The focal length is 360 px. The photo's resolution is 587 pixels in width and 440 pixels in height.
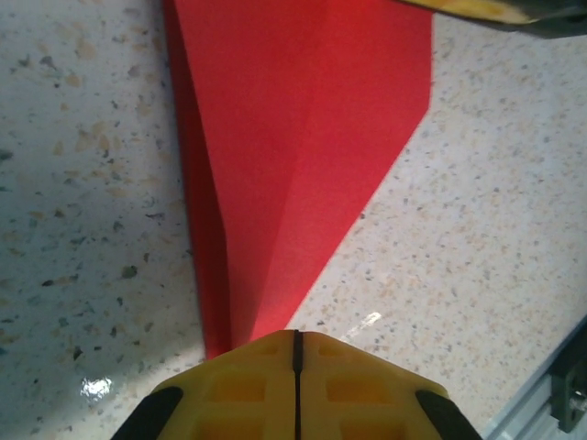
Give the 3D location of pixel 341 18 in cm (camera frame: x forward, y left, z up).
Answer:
(10.6, -1.4, 6.0)

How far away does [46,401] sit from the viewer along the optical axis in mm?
86

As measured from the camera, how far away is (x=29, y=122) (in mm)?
73

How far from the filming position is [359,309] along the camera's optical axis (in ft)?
0.44

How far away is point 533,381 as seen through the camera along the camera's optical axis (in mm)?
238

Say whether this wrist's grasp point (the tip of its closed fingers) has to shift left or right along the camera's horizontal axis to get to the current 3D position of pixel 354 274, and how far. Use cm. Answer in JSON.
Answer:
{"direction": "right", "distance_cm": 2.1}

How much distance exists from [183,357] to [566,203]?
22.8 centimetres

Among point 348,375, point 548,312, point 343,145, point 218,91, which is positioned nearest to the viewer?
point 348,375

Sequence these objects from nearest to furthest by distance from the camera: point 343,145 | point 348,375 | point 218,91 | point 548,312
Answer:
point 348,375 < point 218,91 < point 343,145 < point 548,312

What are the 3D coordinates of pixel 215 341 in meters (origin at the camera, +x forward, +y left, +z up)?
(0.105, 0.023, -0.036)

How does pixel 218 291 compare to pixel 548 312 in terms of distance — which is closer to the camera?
pixel 218 291

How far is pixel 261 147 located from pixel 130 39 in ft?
0.13

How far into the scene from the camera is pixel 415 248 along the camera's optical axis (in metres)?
0.14

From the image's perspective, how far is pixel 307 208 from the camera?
11.4 centimetres

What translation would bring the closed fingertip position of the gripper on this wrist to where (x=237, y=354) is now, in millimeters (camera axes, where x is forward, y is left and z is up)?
(-17, 13, 6)

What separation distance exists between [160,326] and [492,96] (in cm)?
15.8

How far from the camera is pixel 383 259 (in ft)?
0.45

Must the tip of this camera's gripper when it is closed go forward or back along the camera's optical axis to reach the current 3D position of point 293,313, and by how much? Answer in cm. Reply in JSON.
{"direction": "forward", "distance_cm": 2.5}

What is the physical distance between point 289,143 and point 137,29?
0.156 feet

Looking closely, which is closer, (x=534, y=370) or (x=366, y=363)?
(x=366, y=363)

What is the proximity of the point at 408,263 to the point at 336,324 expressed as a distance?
40mm

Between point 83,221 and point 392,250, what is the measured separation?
0.10 metres

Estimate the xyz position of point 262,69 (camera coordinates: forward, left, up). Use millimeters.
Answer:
(97, 8, 41)

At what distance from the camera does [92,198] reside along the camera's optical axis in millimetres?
82

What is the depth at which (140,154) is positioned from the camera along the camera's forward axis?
0.281 ft

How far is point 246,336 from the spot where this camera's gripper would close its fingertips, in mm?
23
